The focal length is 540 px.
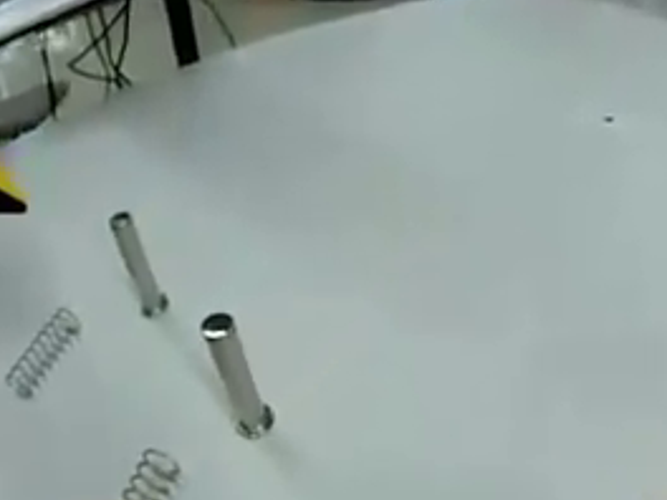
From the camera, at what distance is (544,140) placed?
15.27 inches

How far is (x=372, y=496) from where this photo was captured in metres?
0.177

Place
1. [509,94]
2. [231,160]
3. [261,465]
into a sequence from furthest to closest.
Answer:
[509,94], [231,160], [261,465]

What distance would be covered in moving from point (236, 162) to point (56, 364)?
8.39 inches

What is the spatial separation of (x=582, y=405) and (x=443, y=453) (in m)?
0.062

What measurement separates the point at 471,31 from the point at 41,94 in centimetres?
196.2

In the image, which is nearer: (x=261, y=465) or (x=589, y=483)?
(x=589, y=483)

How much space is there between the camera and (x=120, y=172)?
42.5 cm

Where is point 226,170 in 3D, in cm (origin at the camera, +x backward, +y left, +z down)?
(-39.8, 8.1, -6.0)

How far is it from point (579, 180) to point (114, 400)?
0.313 m

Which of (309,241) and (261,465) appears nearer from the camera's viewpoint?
(261,465)

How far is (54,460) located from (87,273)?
0.138 m

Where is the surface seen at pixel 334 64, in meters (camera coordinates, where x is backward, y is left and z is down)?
(-0.592, 0.001, -0.213)

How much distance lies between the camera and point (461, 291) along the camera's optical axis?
0.260 m

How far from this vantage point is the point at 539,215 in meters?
0.306

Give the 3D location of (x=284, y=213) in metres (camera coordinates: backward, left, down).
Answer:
(-0.339, 0.031, -0.023)

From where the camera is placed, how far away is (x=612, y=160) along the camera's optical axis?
35.7 cm

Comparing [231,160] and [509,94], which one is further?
[509,94]

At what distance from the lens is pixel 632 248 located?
271 millimetres

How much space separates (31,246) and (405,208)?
269 millimetres

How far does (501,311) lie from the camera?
24.5 centimetres

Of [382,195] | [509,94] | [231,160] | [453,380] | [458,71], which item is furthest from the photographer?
[458,71]

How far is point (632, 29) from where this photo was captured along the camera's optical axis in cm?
70.0
